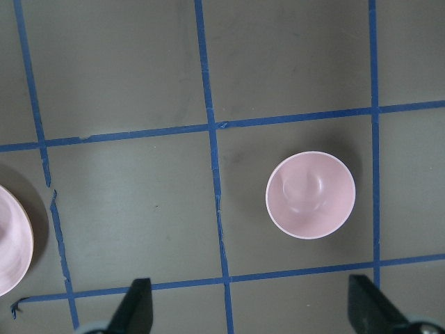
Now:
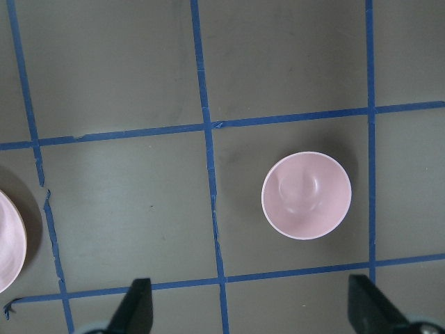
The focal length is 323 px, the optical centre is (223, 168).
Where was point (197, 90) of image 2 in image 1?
[202, 90]
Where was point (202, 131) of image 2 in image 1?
[206, 132]
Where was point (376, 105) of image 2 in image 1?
[380, 105]
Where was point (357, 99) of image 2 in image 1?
[360, 99]
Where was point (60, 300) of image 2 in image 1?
[66, 300]
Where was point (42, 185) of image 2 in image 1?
[49, 185]
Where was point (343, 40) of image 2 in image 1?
[346, 40]
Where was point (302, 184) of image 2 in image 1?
[306, 183]
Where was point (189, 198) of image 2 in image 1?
[194, 198]
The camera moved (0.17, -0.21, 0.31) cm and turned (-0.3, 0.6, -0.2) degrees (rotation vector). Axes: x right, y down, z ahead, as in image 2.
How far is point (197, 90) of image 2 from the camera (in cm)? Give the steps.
In image 1: (202, 90)
Lens distortion: small
With the camera's turn undone = (202, 90) rotated by (0.3, -0.6, 0.2) degrees = (199, 88)
Shift in x = 199 - 197 = 2 px, too small to triangulate
Estimated depth ≈ 44.8 cm
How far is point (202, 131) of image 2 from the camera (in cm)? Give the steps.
In image 1: (206, 132)
Lens distortion: small
With the camera's turn undone = (206, 132) rotated by (0.3, -0.6, 0.2) degrees = (203, 130)
Shift in x = 203 - 202 = 1 px, too small to triangulate
Estimated depth ≈ 45.9 cm
